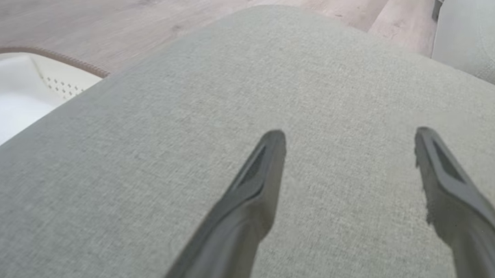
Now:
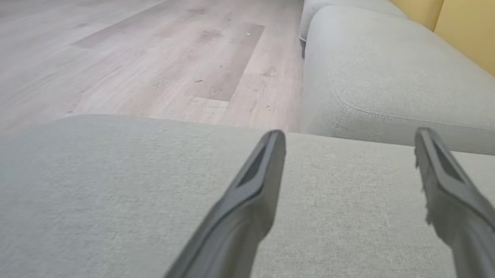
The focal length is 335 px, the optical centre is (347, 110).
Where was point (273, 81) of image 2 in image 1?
[402, 32]
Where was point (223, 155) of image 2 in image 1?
[405, 61]
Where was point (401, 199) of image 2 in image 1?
out of view
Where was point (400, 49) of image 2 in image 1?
out of view
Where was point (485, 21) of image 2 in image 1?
out of view
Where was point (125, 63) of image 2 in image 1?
out of view
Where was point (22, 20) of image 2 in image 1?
out of view
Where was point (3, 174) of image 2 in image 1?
[257, 26]
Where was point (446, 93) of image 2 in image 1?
out of view
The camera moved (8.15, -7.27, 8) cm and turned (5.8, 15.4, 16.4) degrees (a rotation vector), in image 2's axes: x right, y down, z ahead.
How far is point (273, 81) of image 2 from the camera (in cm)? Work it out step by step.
Same point in image 1: (402, 32)
Lens distortion: small
Without the rotation = (402, 32) rotated by (-5.8, -15.4, -16.4) degrees = (293, 67)
Parallax in x = 293 - 273 = 20 px
Pixels from centre = 293 - 347 = -54 px
Depth = (focal length * move right - pixels from centre * move ahead) / parallax = (335 * 8.15 - (-54) * 8) / 20 = (2730.25 - (-432)) / 20 = 3162.25 / 20 = 158.1 cm
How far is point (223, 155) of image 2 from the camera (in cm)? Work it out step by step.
Same point in image 1: (405, 61)
Lens distortion: small
Without the rotation = (405, 61) rotated by (-5.8, -15.4, -16.4) degrees = (304, 94)
Parallax in x = 304 - 223 = 81 px
Pixels from centre = 304 - 347 = -43 px
Depth = (focal length * move right - pixels from centre * move ahead) / parallax = (335 * 8.15 - (-43) * 8) / 81 = (2730.25 - (-344)) / 81 = 3074.25 / 81 = 38.0 cm
